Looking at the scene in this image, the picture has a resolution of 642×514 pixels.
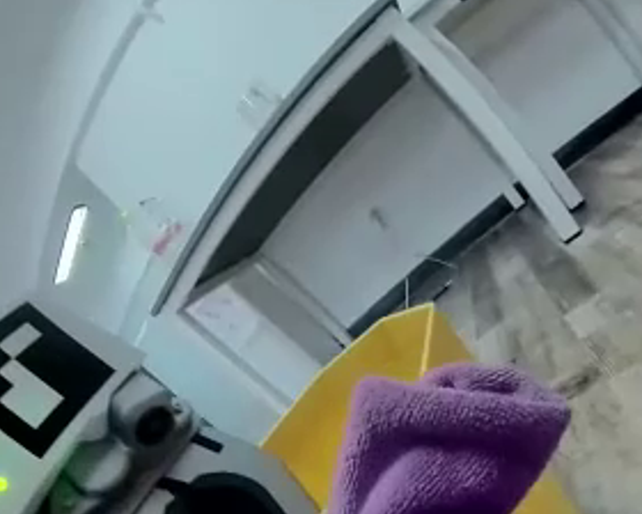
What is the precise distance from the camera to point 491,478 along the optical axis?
7.4 centimetres

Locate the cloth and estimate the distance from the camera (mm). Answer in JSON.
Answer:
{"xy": [423, 476], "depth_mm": 76}

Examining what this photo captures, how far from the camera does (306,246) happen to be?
1.837m

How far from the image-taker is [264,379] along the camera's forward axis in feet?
4.151

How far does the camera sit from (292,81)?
64.42 inches

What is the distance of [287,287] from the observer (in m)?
1.858

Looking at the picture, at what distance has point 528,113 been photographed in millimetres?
1357

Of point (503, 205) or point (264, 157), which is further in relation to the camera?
point (503, 205)

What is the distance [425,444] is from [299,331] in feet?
5.485

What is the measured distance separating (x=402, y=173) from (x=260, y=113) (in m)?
0.684

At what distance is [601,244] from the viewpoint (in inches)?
25.03

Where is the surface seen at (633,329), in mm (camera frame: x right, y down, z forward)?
(446, 72, 370)

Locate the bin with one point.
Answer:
[400, 361]

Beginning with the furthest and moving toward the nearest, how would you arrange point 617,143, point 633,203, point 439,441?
point 617,143 → point 633,203 → point 439,441

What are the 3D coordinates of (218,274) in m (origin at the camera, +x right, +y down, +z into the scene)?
(-0.450, 0.064, 1.572)

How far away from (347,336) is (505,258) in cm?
101.6

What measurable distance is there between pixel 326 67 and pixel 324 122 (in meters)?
0.200

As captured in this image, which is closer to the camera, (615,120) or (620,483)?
(620,483)

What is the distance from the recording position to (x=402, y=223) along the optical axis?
5.431ft
